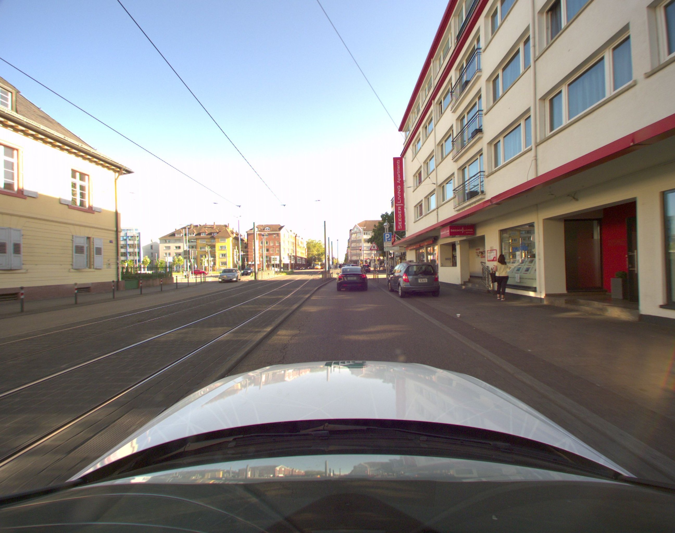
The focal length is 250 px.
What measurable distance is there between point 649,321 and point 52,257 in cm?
2466

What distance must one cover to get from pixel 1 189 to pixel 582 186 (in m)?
23.8

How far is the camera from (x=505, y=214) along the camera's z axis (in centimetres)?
1023

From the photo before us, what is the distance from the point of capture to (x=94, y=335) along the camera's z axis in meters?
5.78

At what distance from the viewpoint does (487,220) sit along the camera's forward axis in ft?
37.7

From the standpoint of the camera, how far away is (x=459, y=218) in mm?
12399

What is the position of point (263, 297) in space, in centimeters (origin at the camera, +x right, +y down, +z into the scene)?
(-374, 155, 1209)

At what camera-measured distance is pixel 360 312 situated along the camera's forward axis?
26.5ft

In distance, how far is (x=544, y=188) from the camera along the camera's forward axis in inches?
268

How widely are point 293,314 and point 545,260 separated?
849 cm

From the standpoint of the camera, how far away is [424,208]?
20388mm

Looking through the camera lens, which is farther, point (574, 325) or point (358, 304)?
point (358, 304)

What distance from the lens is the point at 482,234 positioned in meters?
11.9

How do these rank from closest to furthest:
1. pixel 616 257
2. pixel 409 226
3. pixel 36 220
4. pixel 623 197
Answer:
pixel 623 197 → pixel 616 257 → pixel 36 220 → pixel 409 226

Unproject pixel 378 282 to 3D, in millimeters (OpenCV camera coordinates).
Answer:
(2991, 1426, 20851)

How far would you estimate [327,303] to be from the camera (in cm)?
1031

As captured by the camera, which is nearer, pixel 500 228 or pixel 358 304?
pixel 358 304

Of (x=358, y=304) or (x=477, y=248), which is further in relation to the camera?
(x=477, y=248)

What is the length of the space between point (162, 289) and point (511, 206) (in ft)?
77.1

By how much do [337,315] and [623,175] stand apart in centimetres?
787

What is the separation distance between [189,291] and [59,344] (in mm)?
13596

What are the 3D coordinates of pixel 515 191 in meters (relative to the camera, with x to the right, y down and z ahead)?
(4.95, -2.09, 7.23)

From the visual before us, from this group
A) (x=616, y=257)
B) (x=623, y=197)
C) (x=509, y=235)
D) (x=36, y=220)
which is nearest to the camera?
(x=623, y=197)
